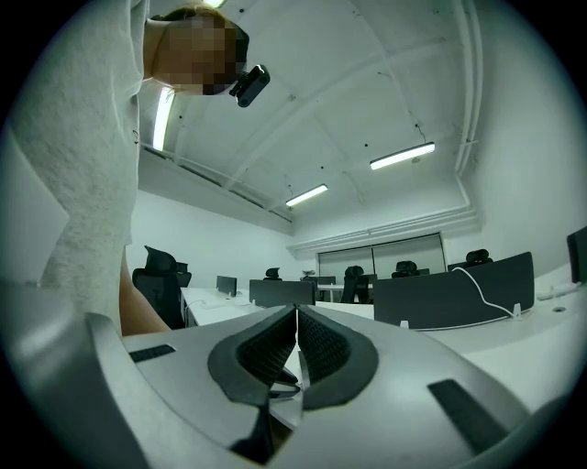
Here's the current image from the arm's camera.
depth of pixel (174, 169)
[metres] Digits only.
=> 2.51
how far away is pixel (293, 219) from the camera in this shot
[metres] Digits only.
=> 5.10
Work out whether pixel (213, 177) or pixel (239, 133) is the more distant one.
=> pixel (213, 177)
